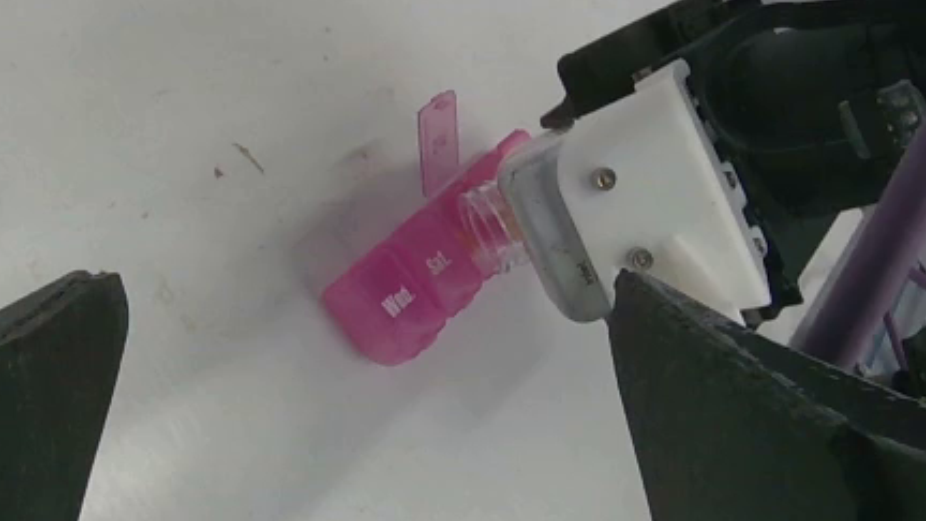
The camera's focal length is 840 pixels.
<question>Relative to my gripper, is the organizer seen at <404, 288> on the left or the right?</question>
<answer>Right.</answer>
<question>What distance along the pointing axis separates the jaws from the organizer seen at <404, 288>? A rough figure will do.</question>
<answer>3 inches.</answer>
